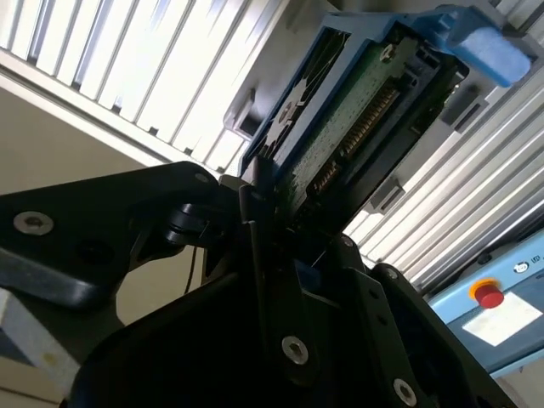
Query: Depth estimate for the surface at (456, 27), please. Use centimeters. Number only.
Result: 8.4
Query: Estimate the camera's range to the surface at (490, 215). Use centimeters. Number only.
Result: 40.8
Query: Work out how far the surface at (299, 105) is from the camera's viewpoint. Use centimeters. Number only.
Result: 15.5
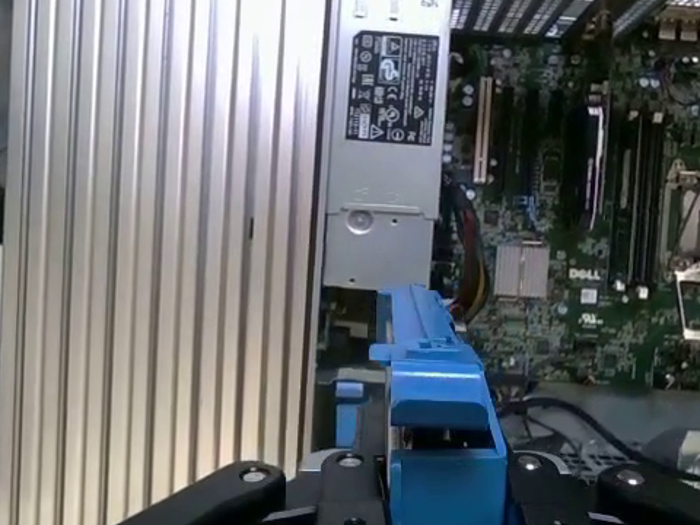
Query: Depth estimate for the surface at (683, 404), please. Use centimeters. Number only.
Result: 47.7
Query: Estimate the camera's range to the surface at (180, 288). Use centimeters. Number only.
Result: 51.9
Query: Work out how far the surface at (691, 474) is from the camera's viewpoint. Use centimeters. Number only.
Result: 38.9
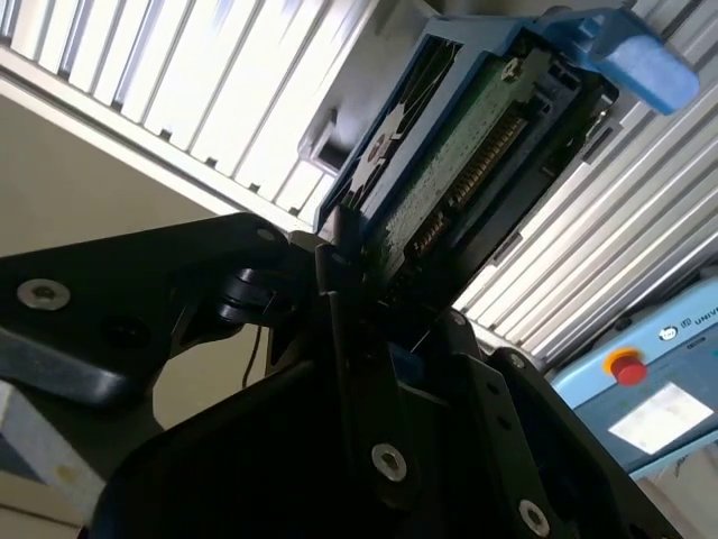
Query: Depth estimate for the surface at (585, 249), please. Use centimeters. Number only.
Result: 42.0
Query: Estimate the camera's range to the surface at (66, 248). Use centimeters. Number only.
Result: 7.4
Query: Work out how far the surface at (384, 280) is from the camera's viewpoint. Use centimeters. Number only.
Result: 11.3
